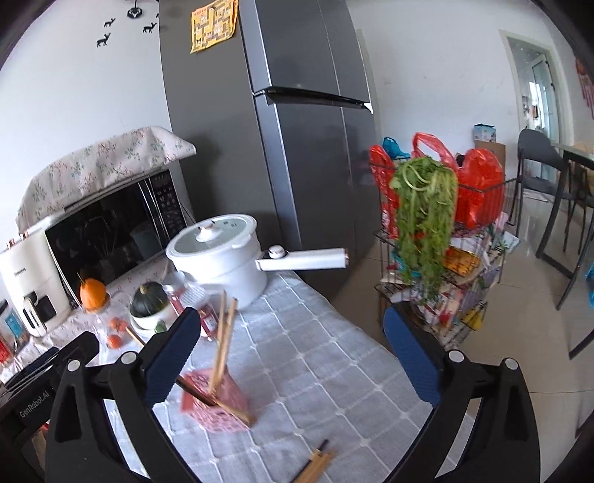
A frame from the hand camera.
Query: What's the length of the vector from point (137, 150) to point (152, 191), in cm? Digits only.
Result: 13.8
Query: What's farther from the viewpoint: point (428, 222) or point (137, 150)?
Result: point (137, 150)
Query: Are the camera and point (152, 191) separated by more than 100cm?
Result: no
